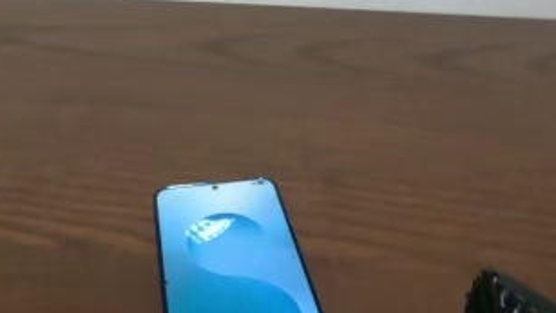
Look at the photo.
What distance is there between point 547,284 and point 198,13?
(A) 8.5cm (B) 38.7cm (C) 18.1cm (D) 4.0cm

B

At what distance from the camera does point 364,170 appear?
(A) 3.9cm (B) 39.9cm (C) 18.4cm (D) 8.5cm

B

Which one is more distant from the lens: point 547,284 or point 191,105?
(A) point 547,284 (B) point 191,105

B

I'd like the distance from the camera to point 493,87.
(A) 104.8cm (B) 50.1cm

B

